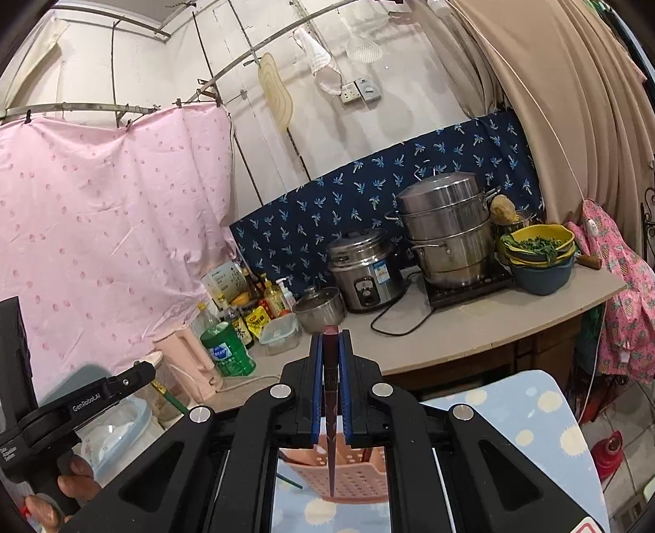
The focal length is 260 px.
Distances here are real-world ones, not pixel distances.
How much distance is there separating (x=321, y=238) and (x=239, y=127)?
744 millimetres

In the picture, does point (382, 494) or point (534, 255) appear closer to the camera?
point (382, 494)

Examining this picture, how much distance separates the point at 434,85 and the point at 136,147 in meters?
1.33

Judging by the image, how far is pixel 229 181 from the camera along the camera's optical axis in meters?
1.22

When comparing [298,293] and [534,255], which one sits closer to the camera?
[534,255]

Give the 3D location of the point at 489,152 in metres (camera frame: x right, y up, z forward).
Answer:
(0.644, 0.463, 0.824)

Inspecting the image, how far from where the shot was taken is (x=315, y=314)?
88.9 centimetres

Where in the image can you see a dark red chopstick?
[330,414]

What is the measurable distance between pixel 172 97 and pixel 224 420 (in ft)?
5.02

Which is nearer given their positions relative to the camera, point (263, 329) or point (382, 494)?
point (382, 494)

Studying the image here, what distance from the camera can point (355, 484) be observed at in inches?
10.97

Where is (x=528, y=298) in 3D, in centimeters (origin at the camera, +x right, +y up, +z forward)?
(56.0, -8.4, 56.4)

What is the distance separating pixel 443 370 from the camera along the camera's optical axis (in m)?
0.65

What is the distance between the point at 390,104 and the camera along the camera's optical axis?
3.229 feet

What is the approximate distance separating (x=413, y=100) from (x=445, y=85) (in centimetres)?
18.4

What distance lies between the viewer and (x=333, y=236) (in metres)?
1.14

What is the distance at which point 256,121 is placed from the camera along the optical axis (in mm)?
1145

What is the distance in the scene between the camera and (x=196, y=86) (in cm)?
101.1
